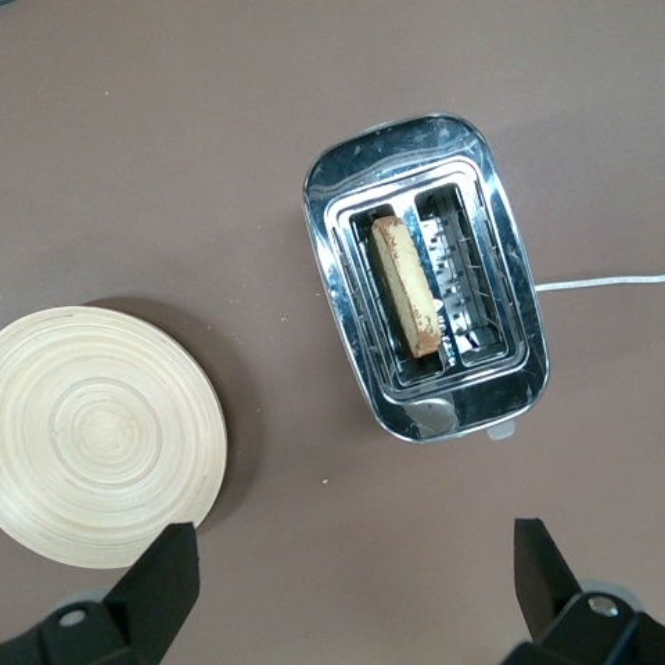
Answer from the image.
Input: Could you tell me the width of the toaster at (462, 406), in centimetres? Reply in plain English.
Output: The real width of the toaster at (462, 406) is roughly 15.4 centimetres.
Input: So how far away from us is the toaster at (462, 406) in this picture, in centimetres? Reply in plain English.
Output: Measured from the camera, the toaster at (462, 406) is 42.6 centimetres away.
